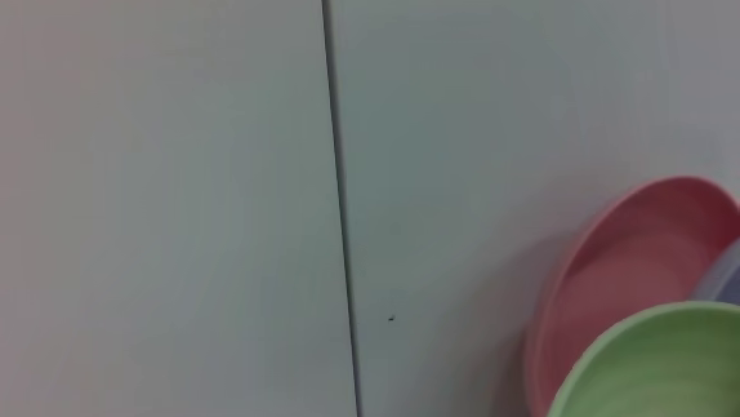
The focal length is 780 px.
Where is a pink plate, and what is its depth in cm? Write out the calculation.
Location: (631, 279)
Opposite edges: (524, 360), (721, 190)
Span in pixels = √((721 − 524)² + (360 − 190)²) = 260 px
Real span ≈ 15.4 cm
Distance from the camera = focal length × real span ÷ span in pixels = 780 × 15.4 ÷ 260 = 46.2 cm
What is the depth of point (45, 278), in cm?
32.7
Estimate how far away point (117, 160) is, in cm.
32.9
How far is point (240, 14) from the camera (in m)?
0.34
